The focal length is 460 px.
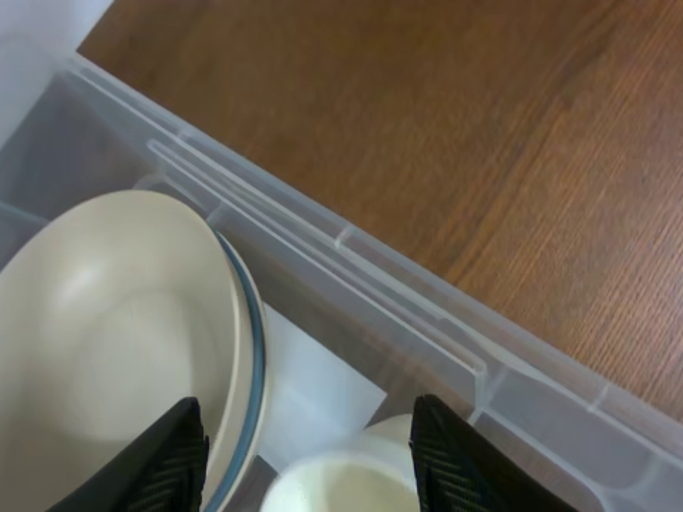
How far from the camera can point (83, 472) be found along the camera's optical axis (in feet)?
0.833

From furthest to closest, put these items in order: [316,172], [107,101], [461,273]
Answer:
[107,101], [316,172], [461,273]

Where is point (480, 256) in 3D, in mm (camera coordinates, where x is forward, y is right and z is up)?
(270, 79, 0)

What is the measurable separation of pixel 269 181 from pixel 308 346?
122mm

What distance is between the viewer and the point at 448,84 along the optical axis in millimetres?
312

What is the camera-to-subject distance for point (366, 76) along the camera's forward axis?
13.08 inches

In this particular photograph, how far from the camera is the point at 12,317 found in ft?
0.903

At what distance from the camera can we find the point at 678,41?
0.282 metres

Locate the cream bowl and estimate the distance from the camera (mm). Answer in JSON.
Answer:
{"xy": [86, 357], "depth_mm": 283}

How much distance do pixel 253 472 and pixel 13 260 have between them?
195 millimetres

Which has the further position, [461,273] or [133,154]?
[133,154]

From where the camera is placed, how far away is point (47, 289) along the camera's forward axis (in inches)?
11.07

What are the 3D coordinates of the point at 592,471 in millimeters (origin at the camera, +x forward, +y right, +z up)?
(224, 118, -102)

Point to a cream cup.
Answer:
(347, 481)

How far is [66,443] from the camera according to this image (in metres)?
0.264

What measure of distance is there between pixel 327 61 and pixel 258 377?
0.244 metres

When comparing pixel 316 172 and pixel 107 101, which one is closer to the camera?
pixel 316 172

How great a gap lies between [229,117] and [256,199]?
7.9 cm

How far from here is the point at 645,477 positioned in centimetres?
21.8
